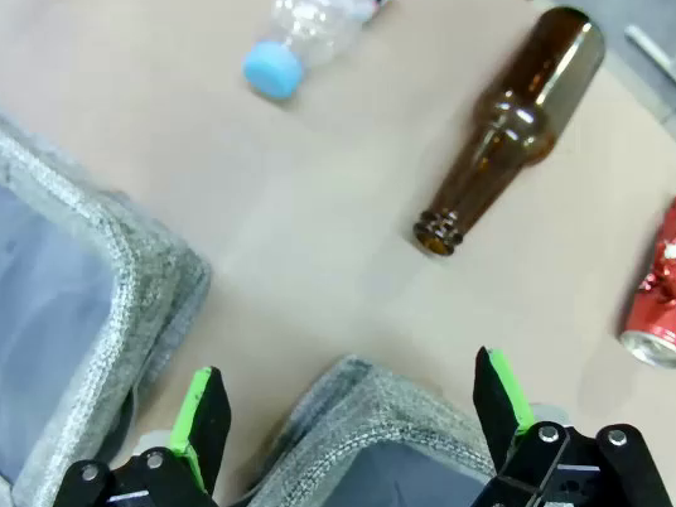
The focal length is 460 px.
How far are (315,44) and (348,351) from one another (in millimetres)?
172

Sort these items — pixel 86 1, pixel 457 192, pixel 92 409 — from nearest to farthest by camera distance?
pixel 92 409
pixel 457 192
pixel 86 1

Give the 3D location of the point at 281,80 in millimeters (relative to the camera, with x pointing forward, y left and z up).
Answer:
(229, 29, 91)

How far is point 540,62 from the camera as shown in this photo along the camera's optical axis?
23.5 cm

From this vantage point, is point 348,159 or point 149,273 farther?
point 348,159

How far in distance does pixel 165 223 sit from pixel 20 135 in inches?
4.76

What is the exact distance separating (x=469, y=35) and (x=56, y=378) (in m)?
0.340

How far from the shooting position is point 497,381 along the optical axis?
0.399 ft

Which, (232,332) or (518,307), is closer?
(232,332)

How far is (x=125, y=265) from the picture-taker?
13.3 centimetres

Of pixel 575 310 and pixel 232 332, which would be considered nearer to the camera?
pixel 232 332

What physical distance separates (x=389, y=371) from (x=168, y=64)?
0.738 ft

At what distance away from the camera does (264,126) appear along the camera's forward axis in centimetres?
25.7

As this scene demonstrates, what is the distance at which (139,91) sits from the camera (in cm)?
24.9

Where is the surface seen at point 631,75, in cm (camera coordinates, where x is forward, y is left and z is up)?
(135.0, -107.4, 65.8)

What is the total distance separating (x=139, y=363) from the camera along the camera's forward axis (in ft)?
0.583

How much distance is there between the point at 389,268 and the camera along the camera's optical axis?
25.7 centimetres

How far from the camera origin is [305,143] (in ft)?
0.849

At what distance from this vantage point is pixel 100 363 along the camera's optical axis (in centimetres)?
13.0

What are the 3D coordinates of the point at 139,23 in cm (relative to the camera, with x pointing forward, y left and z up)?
(25.4, 12.9, 15.1)

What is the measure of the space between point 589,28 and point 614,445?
0.259m

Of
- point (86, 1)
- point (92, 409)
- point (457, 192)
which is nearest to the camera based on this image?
point (92, 409)

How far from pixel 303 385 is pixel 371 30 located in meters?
0.222
